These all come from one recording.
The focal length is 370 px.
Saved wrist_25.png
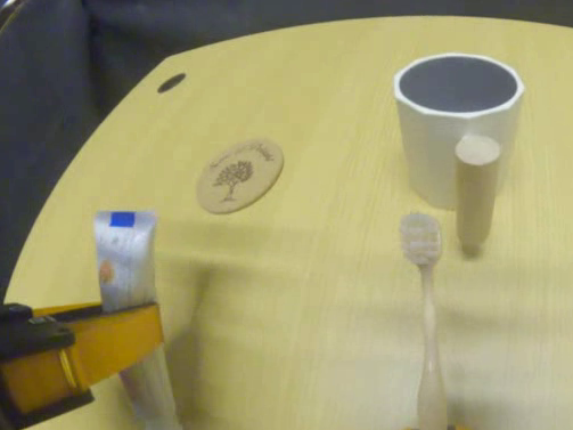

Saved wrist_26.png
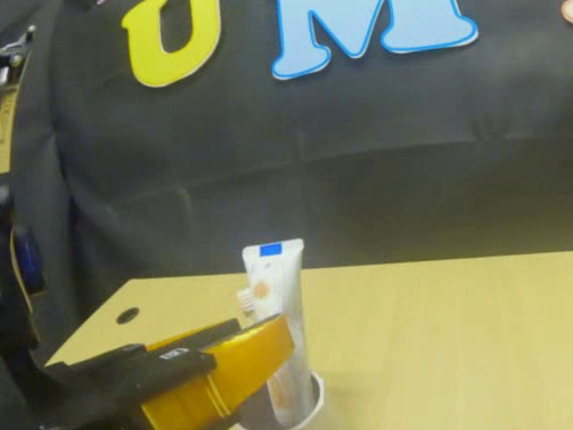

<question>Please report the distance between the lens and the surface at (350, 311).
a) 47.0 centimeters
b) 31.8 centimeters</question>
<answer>a</answer>
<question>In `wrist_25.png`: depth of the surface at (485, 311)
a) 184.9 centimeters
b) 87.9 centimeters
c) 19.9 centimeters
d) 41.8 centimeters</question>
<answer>c</answer>
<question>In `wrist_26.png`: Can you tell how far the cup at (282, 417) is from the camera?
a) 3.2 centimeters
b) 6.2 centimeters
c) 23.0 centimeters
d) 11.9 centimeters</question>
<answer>c</answer>
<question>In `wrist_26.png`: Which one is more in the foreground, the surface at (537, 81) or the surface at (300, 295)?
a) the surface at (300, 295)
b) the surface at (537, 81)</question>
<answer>a</answer>
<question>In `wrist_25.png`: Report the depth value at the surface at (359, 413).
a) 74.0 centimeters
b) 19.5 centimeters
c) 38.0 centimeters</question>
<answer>b</answer>
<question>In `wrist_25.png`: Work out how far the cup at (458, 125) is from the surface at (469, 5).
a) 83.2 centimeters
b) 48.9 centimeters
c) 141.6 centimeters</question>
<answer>b</answer>
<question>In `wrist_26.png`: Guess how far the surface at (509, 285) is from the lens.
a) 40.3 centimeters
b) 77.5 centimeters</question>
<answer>a</answer>
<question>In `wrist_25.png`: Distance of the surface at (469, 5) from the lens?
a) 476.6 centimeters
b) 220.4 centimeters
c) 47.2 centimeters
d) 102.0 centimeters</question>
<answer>c</answer>
